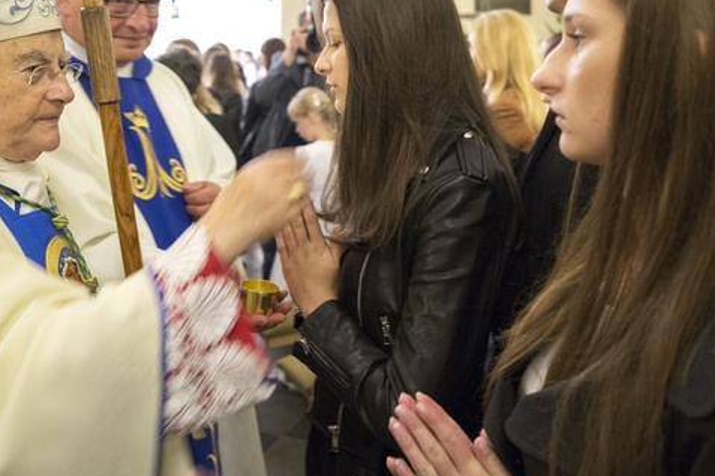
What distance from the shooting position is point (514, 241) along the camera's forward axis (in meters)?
1.72

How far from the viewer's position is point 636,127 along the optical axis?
1.04 m

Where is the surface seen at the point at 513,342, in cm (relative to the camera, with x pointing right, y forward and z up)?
(25, 130, -17)

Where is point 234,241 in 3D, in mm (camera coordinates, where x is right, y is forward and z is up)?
(-209, 1384, -6)

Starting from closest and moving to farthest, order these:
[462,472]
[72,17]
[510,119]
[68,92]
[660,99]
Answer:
1. [660,99]
2. [462,472]
3. [68,92]
4. [72,17]
5. [510,119]

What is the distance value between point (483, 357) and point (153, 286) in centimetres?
75

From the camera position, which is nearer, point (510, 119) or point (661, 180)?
point (661, 180)

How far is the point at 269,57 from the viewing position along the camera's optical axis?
26.8 ft

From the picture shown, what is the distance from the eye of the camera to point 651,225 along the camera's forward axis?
1040 millimetres

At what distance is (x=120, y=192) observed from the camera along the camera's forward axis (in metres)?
1.81

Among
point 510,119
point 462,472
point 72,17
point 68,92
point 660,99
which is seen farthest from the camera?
point 510,119

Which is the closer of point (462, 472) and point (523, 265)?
point (462, 472)

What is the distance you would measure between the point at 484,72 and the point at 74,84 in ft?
5.61

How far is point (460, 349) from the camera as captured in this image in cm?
159

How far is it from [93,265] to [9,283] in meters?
0.93

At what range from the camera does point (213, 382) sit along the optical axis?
131 cm

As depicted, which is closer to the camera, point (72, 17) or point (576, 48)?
point (576, 48)

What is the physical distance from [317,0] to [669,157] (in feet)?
3.80

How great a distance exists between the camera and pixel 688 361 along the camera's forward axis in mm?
947

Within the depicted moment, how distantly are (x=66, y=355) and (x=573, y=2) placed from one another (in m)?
0.90

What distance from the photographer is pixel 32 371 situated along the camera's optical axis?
3.82 feet

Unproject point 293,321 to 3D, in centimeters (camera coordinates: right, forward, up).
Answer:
(-16, 200, -20)

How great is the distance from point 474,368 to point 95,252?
109cm
